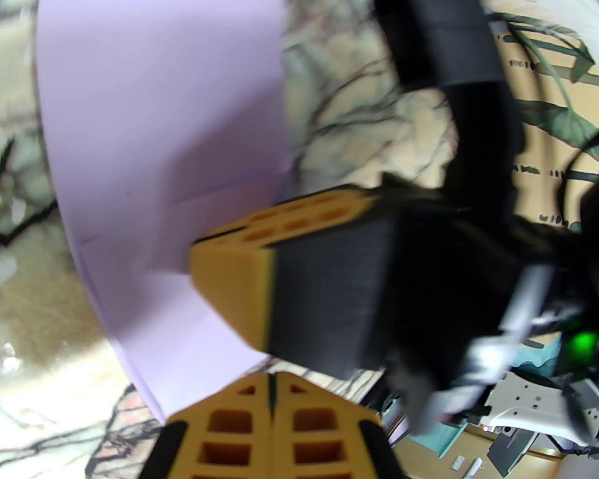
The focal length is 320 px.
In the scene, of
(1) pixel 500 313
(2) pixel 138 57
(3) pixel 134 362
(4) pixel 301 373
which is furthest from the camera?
(4) pixel 301 373

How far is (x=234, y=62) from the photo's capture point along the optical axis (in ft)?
0.349

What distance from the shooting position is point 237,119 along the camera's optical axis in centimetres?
11.4

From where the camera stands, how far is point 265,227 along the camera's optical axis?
99 millimetres

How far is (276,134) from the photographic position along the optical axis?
130mm

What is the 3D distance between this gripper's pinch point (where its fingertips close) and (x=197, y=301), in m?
0.042

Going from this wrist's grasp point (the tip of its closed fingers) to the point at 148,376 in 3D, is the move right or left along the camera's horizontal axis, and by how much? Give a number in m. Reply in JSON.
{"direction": "left", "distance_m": 0.045}

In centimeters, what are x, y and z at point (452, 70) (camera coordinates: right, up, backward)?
(5.2, 4.5, -6.8)

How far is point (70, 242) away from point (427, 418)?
12.2 centimetres

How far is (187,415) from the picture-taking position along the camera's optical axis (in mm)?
63

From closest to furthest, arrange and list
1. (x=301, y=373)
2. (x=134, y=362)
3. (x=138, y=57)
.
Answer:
(x=138, y=57) < (x=134, y=362) < (x=301, y=373)

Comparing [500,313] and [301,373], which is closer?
[500,313]

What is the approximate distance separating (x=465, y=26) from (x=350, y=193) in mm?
73

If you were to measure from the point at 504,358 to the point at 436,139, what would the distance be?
0.273m

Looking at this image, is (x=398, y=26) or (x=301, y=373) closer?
(x=398, y=26)

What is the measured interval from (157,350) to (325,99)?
139mm

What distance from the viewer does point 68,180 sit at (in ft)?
0.252

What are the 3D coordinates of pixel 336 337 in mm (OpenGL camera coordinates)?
(19, -32, -88)

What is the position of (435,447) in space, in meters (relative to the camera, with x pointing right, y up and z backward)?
(0.463, -0.611, -0.606)

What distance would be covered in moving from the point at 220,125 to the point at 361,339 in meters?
0.088

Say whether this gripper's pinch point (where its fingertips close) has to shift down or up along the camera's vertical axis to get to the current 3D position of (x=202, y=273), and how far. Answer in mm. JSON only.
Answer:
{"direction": "up", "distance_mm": 31}

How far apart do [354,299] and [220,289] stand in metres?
0.042

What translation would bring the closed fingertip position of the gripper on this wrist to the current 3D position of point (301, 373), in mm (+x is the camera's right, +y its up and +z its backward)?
(25, -48, -98)

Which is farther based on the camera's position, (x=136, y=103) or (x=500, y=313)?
(x=136, y=103)

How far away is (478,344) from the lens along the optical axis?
0.201 feet

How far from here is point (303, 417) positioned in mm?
69

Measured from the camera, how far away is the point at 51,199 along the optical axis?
2.92 inches
